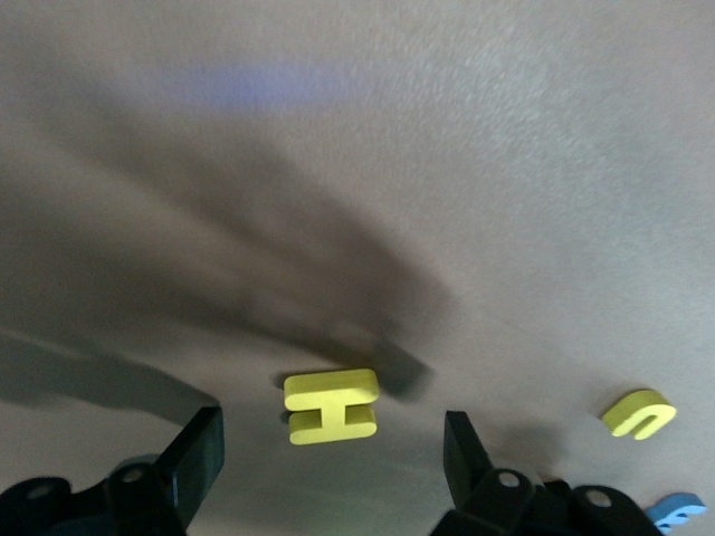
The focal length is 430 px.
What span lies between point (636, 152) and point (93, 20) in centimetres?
12.8

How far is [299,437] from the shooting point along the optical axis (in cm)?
15.3

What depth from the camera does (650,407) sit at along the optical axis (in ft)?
0.594

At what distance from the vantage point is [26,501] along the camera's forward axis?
0.096 m

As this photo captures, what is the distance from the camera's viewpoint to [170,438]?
0.155 meters

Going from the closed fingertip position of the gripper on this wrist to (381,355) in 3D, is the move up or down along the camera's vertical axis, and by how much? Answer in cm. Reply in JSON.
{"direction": "up", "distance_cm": 3.4}

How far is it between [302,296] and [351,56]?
2.55 inches

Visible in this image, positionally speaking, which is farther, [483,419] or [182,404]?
[483,419]

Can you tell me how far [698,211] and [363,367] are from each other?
11.5 cm

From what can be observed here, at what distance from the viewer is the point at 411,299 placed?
13.3 cm

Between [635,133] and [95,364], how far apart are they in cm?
16.4

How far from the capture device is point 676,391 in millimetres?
190

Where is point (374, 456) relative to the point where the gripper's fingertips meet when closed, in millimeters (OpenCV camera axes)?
(16, 15, 18)

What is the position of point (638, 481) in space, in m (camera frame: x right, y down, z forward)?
(0.155, 0.117, 0.240)

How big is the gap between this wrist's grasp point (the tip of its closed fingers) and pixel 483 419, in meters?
0.063

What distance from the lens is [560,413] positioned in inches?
7.30

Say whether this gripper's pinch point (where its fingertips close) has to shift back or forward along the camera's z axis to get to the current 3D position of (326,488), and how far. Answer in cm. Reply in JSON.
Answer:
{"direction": "forward", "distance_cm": 2.8}

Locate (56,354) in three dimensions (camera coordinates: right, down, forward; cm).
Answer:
(-8.8, 2.4, 12.4)

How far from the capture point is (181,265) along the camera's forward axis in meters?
0.113

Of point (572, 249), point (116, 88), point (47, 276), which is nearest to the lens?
point (116, 88)

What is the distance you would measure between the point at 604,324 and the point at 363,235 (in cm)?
10.0

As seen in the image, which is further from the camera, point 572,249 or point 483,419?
point 483,419

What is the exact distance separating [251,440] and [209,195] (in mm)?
101

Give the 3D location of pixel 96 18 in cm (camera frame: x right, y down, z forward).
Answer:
(-4.8, -4.6, 7.8)

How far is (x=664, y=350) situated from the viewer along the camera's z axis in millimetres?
170

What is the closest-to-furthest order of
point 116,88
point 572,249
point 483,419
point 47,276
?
1. point 116,88
2. point 47,276
3. point 572,249
4. point 483,419

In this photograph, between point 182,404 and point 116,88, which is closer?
point 116,88
